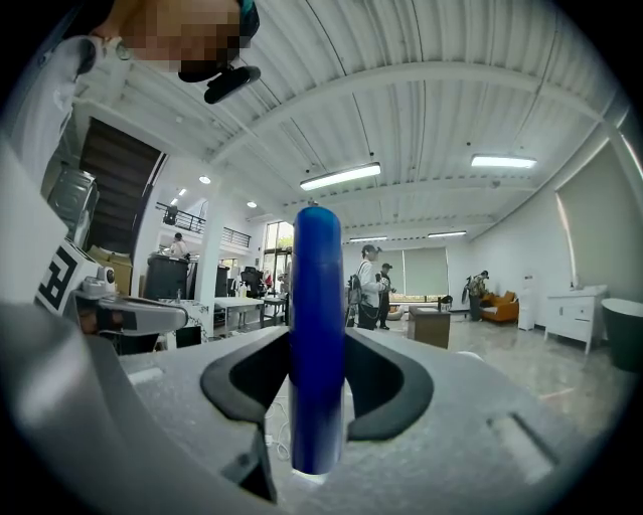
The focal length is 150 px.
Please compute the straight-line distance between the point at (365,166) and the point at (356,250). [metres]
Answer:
3.57
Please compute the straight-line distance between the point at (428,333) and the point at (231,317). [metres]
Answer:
2.87
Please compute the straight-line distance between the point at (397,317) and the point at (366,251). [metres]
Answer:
3.49
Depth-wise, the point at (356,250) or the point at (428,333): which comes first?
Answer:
point at (428,333)
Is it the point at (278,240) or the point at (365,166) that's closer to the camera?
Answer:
point at (365,166)
